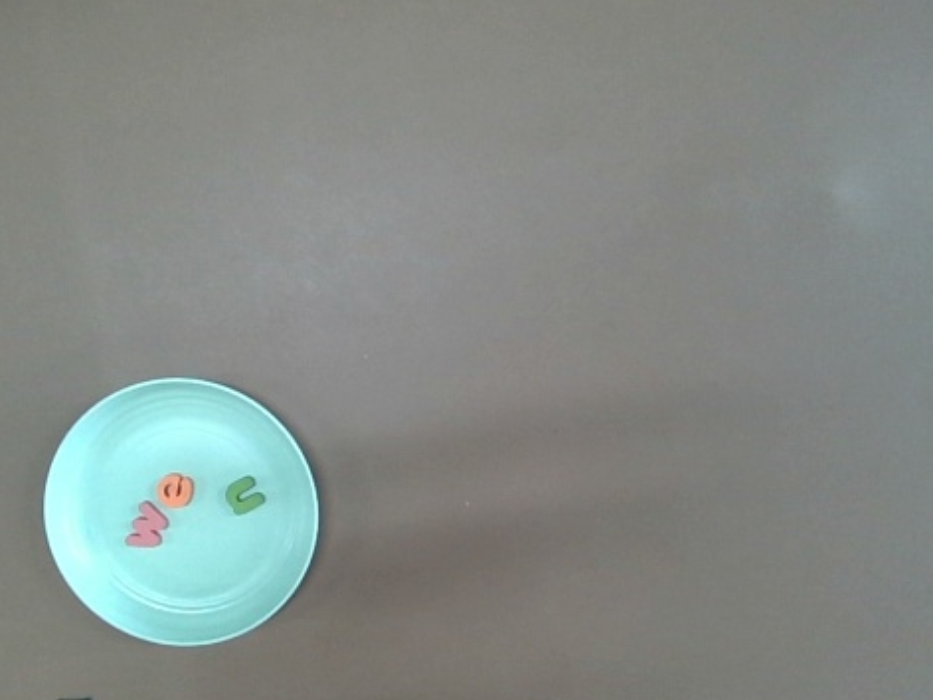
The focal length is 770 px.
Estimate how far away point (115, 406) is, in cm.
55.2
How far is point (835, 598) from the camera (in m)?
0.589
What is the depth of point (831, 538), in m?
0.583
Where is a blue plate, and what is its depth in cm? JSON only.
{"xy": [182, 513], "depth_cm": 57.4}
